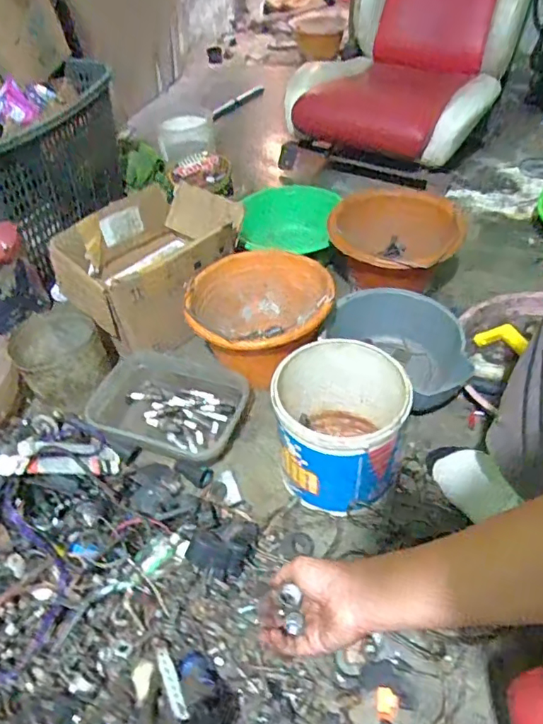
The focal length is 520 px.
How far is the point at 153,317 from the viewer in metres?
0.913

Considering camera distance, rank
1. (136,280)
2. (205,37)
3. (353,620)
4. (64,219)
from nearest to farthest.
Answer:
(353,620) → (136,280) → (64,219) → (205,37)

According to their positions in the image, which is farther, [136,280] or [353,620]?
[136,280]

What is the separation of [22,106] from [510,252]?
1.064 meters

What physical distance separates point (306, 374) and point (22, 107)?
818 millimetres

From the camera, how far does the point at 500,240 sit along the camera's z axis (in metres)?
1.152

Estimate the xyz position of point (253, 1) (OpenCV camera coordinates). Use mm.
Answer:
(-82, -1640, 2383)

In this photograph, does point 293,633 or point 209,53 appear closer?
point 293,633

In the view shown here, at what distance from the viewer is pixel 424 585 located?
1.498ft

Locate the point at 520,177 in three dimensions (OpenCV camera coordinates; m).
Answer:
(0.653, -0.484, 1.379)

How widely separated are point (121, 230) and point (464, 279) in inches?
27.72

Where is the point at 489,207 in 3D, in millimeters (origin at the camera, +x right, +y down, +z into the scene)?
(541, -383, 1300)

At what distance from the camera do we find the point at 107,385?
952mm

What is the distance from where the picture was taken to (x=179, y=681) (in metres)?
0.605

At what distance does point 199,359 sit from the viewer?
0.918 meters

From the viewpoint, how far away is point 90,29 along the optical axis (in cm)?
184.2

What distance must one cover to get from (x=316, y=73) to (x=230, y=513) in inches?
46.76

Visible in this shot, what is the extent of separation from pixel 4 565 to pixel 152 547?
193 mm

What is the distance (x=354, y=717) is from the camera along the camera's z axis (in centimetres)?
59.6

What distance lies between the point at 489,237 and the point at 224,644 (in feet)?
3.163

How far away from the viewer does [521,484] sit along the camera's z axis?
621mm

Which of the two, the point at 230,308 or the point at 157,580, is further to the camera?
the point at 230,308

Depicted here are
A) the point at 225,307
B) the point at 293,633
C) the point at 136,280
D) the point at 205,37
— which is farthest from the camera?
the point at 205,37
